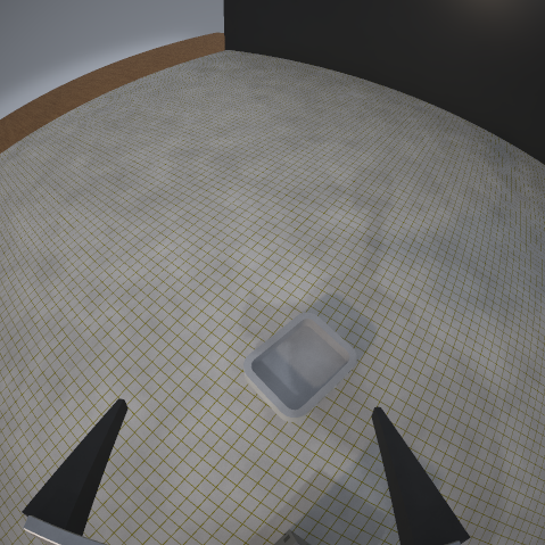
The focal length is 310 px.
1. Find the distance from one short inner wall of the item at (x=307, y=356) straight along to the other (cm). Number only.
6.5
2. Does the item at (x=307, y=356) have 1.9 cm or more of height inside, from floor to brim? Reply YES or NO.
NO.
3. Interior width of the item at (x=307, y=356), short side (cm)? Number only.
5.1
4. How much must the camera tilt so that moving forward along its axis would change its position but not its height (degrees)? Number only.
53
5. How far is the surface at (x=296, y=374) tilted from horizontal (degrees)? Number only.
0
